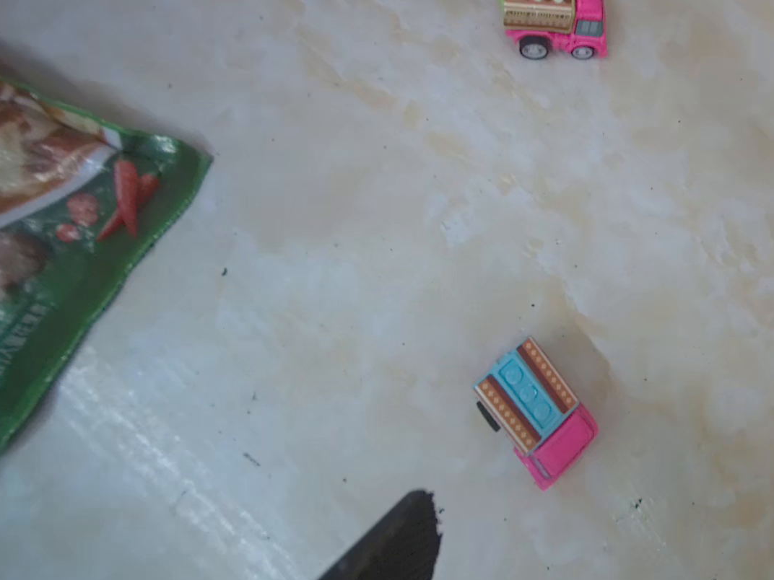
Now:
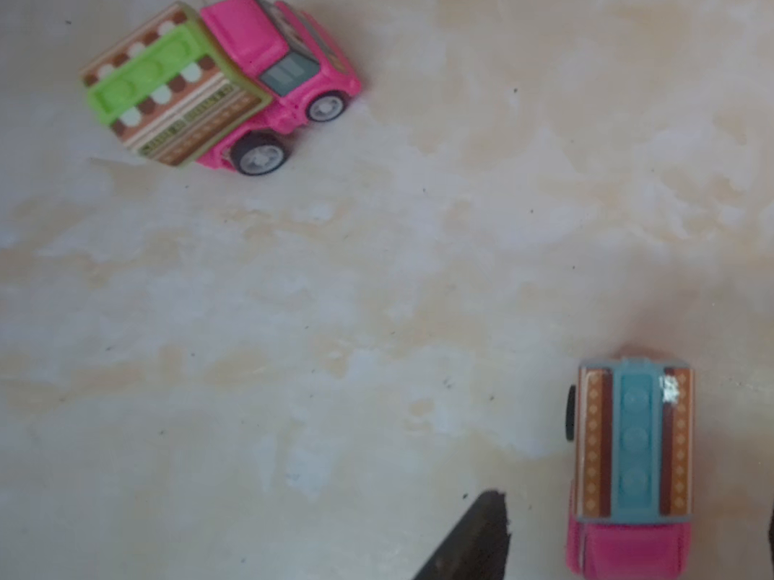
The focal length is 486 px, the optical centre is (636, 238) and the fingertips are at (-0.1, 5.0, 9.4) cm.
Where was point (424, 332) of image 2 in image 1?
[561, 206]
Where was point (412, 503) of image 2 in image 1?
[503, 287]
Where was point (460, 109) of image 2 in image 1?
[645, 107]
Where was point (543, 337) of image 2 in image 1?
[619, 255]
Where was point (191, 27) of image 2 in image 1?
out of view
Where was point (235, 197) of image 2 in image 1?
[501, 56]
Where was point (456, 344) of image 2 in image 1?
[573, 224]
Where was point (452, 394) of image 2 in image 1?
[556, 248]
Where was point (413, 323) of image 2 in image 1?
[557, 196]
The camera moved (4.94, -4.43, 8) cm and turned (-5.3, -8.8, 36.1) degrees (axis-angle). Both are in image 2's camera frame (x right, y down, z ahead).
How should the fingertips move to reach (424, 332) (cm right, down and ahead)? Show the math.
Match in image 1: (561, 206)
Lens distortion: small
Without the rotation = (561, 206) rotated by (5.3, 8.8, -36.1) degrees = (613, 192)
Shift in x = 613 - 424 = 189 px
Pixels from centre = 613 - 636 = -23 px
Depth = (focal length × move right - pixels from centre × move ahead) / shift = (486 × 4.94 - (-23) × 8) / 189 = (2400.84 - (-184)) / 189 = 2584.84 / 189 = 13.7 cm
Right of the camera ≈ -6.0 cm
Down from the camera ≈ 2.5 cm
Offset = (right, down, depth) - fingertips = (-6.0, 2.5, 13.7) - (-0.1, 5.0, 9.4) = (-5.9, -2.5, 4.3) cm
Would closing now pinch that exact spot? no
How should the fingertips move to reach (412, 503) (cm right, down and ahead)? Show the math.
Match in image 1: (503, 287)
Lens distortion: small
Without the rotation = (503, 287) rotated by (5.3, 8.8, -36.1) degrees = (616, 288)
Shift in y = 288 - 503 = -215 px
Pixels from centre = 288 - 238 = 50 px
Depth = (focal length × move down - pixels from centre × move ahead) / shift = (486 × (-4.43) - 50 × 8) / (-215) = (-2152.98 - 400) / (-215) = -2552.98 / (-215) = 11.9 cm
Right of the camera ≈ -5.5 cm
Down from the camera ≈ 6.1 cm
Offset = (right, down, depth) - fingertips = (-5.5, 6.1, 11.9) - (-0.1, 5.0, 9.4) = (-5.4, 1.1, 2.5) cm
Would closing now pinch that exact spot? no
